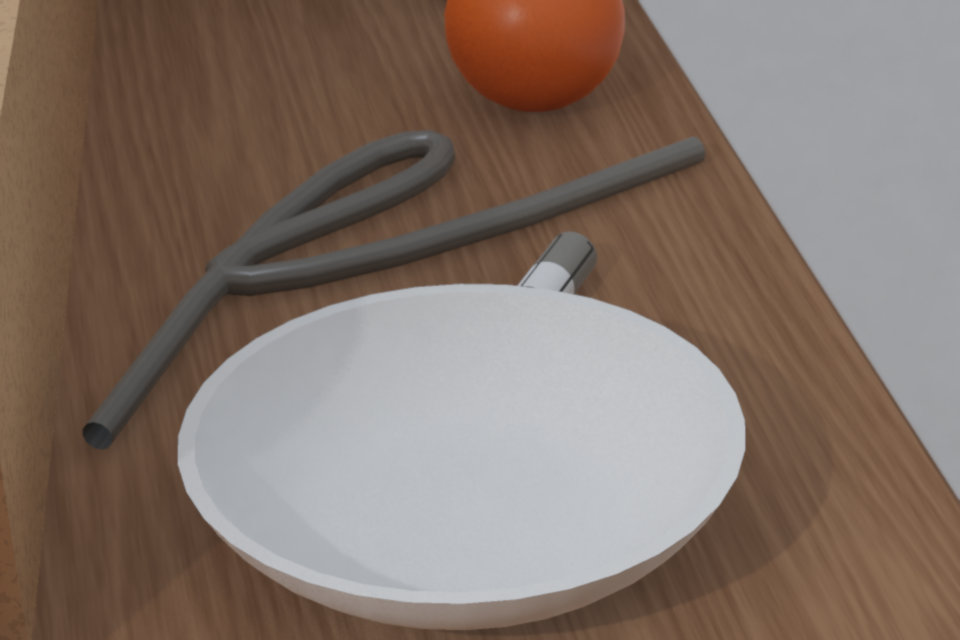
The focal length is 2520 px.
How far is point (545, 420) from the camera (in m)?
0.482
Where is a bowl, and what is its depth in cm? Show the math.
Position in the image: (461, 453)
Edges: (178, 457), (742, 457)
Size in pixels = 742 - 178 = 564 px
Real size ≈ 9.9 cm
Distance = focal length × real size / size in pixels = 2520 × 9.9 / 564 = 44.2 cm
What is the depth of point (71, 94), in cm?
57.8
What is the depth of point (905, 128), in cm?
211.9
